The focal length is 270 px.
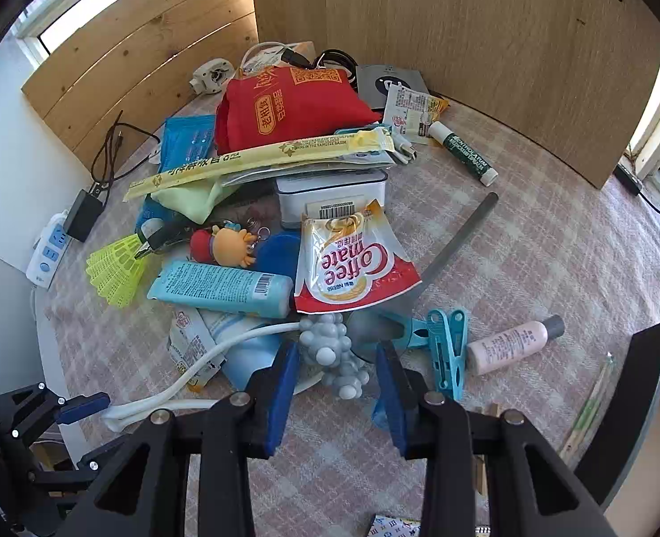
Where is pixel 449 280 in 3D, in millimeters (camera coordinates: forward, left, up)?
(166, -77, -7)

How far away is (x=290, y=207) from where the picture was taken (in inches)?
5.86

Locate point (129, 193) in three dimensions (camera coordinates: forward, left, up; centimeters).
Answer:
(20.4, 19.1, 7.3)

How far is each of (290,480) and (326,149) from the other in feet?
0.65

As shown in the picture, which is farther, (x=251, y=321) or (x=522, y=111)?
(x=522, y=111)

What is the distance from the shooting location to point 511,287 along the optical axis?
155 millimetres

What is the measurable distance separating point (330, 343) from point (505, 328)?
114 mm

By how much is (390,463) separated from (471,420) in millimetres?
90

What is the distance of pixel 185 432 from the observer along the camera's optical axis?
6.5 centimetres

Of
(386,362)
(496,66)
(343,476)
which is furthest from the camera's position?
(496,66)

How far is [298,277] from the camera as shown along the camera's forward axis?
5.45 inches

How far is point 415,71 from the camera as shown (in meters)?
0.24

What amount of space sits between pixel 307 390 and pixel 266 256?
84 mm

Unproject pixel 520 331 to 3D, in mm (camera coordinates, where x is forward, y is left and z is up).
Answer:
(128, -111, -36)

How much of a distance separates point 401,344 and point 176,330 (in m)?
0.14

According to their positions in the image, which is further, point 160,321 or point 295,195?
point 160,321

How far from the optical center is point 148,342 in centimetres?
19.0

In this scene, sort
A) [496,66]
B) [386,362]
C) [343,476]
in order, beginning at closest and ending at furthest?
1. [386,362]
2. [343,476]
3. [496,66]

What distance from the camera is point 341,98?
0.527 ft

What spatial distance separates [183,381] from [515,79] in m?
0.37

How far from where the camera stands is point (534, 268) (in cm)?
15.6

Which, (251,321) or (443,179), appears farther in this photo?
(443,179)

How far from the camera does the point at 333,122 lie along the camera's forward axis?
16.1 cm
